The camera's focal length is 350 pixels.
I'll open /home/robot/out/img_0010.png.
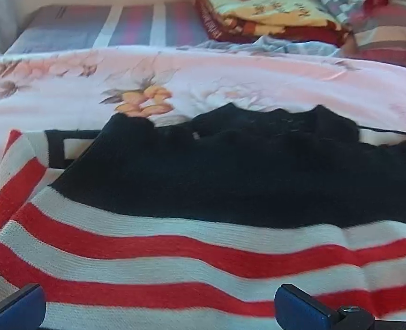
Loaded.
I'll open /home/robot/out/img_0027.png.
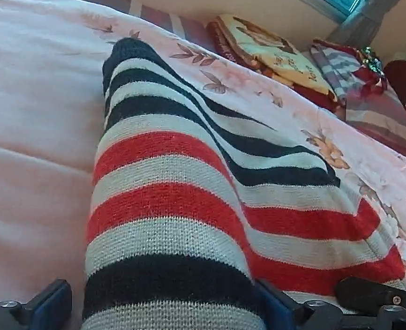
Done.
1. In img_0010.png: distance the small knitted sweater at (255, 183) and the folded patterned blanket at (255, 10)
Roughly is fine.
Best guess: 114 cm.
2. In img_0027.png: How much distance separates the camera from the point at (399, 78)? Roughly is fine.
Maybe 189 cm.
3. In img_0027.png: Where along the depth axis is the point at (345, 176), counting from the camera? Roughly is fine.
Close to 40 cm.
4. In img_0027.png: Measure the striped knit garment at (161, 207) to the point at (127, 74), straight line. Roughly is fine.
~12 cm
